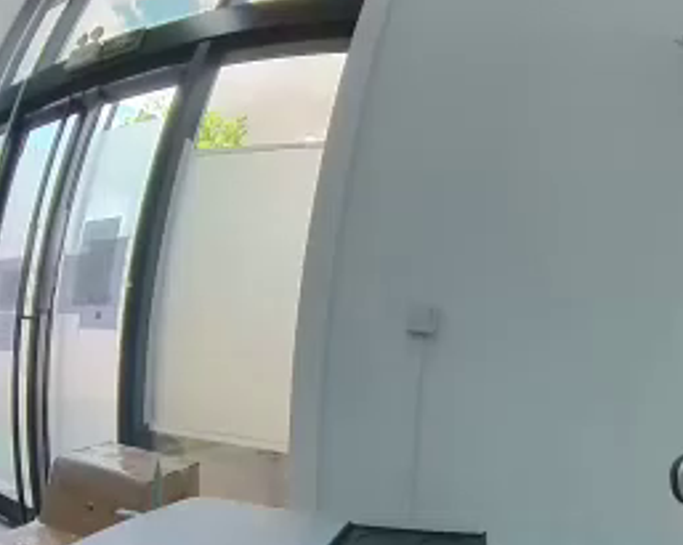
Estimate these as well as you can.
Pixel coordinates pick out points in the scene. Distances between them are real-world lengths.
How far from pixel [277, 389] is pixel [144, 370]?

Around 0.67m.

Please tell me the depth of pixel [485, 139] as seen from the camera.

Around 1.22m.

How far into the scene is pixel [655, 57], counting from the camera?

Around 1.10m.

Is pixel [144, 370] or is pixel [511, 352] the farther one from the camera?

Pixel [144, 370].

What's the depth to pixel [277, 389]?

Around 1.64m.

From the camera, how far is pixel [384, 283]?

Around 1.22m.

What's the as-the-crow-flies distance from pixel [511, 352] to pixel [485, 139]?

Around 0.67m.

